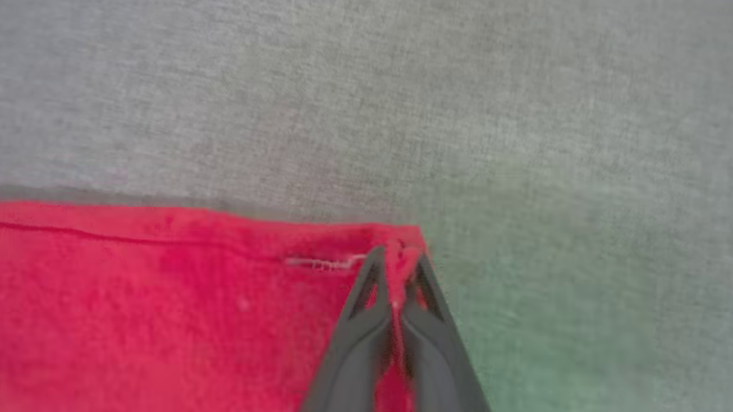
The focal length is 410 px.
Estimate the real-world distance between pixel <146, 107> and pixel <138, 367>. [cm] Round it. 9 centimetres.
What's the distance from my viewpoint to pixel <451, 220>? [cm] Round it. 14 centimetres.
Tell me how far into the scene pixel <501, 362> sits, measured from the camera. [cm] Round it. 13 centimetres.
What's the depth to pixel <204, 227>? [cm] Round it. 13 centimetres.
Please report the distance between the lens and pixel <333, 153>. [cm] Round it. 15 centimetres.
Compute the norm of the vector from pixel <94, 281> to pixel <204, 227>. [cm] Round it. 4 centimetres.
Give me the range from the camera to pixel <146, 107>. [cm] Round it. 15 centimetres.
